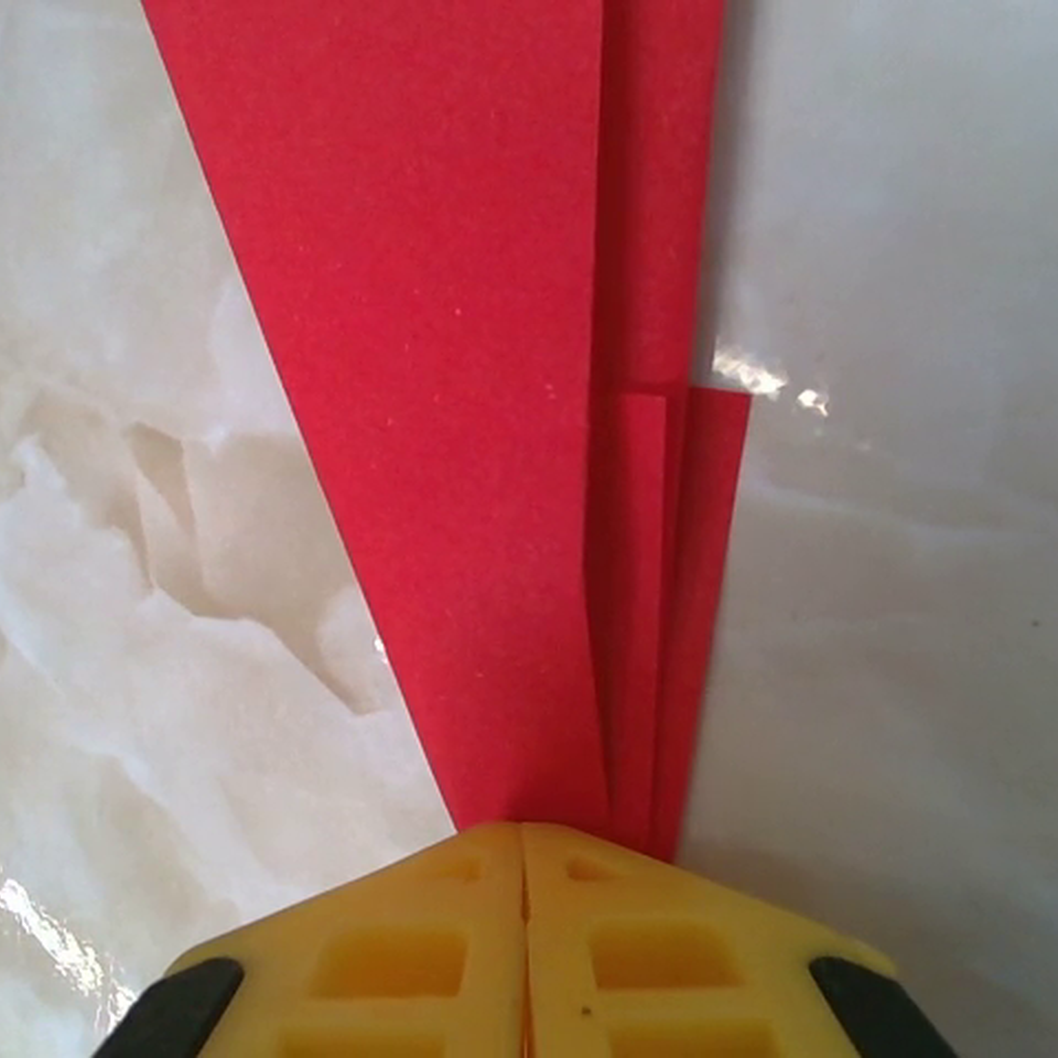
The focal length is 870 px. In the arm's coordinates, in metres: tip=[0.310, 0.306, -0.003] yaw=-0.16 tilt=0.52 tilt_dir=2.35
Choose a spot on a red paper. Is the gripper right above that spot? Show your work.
Red paper: pixel (400, 153)
Spot straight below the gripper: (535, 865)
Offset right in the picture: about -0.012 m
Offset up in the picture: about 0.072 m
Picture right, in the arm's axes = (cos(yaw), sin(yaw)) = (cos(-0.16), sin(-0.16)) = (0.987, -0.159)
Picture up, in the arm's axes = (-sin(yaw), cos(yaw)) = (0.159, 0.987)
Move = offset right * picture right + offset up * picture up = -0.012 * (0.987, -0.159) + 0.072 * (0.159, 0.987) = (0.000, 0.073) m
New position = tip + move = (0.310, 0.306) + (0.000, 0.073) = (0.310, 0.379) m
Distance to move = sqrt(0.000^2 + 0.073^2) = 0.073 m
Lined up (within 0.02 m)? 0.073 >= 0.02, so no
